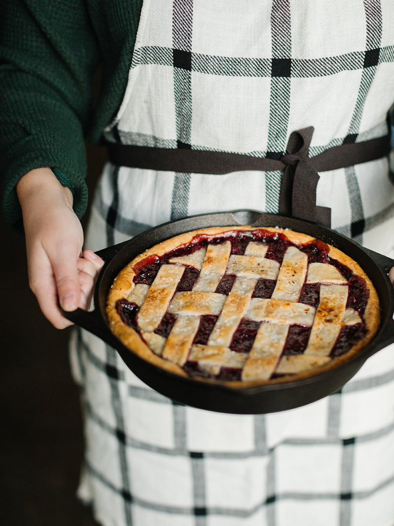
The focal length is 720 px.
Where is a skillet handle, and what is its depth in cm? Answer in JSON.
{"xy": [93, 315], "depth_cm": 63.0}
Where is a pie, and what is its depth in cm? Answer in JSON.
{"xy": [243, 306], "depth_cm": 69.9}
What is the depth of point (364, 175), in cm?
78.3
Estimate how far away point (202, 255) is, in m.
0.776
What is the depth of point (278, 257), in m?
0.769
